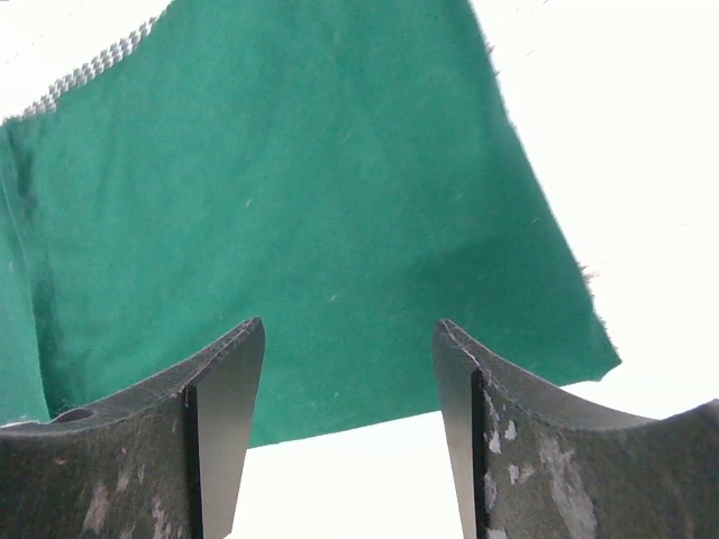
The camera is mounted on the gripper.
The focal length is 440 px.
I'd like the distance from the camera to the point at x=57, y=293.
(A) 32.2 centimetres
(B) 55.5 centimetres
(A)
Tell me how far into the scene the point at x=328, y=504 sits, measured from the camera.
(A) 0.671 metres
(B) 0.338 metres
(B)
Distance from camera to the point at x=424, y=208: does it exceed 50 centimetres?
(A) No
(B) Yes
(A)
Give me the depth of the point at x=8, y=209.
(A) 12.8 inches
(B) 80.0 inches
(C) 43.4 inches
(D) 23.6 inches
(A)
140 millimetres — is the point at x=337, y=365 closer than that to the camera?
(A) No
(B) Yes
(A)
